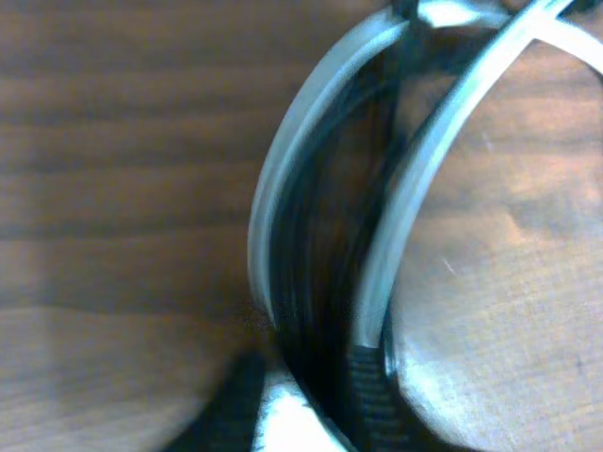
[request] Order pixel (x=147, y=99) and pixel (x=501, y=379) by distance to the camera: which is closest?
[reply] pixel (x=147, y=99)
[request] Is pixel (x=19, y=209) less than 20 centimetres out from the lens?
[reply] yes
[request] Can you tell how far pixel (x=97, y=285) is from the camera? Round it. Say it as you would aloud.
[reply] nine centimetres
